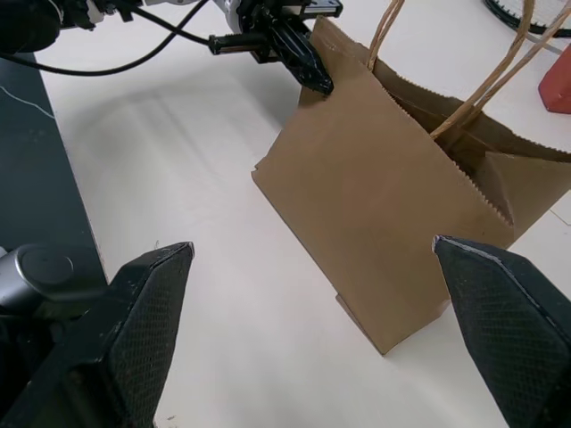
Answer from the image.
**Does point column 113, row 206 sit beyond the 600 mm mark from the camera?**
Nope

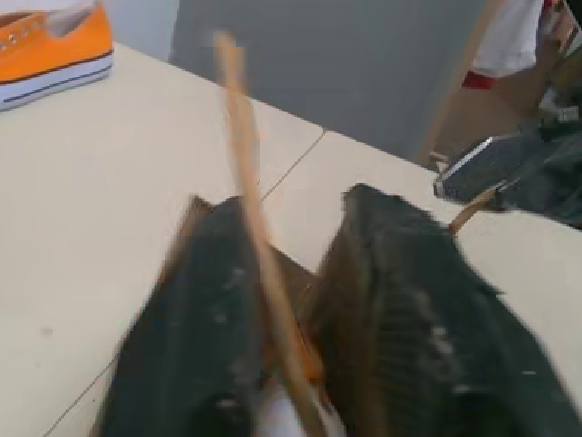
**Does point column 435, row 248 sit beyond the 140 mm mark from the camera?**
Nope

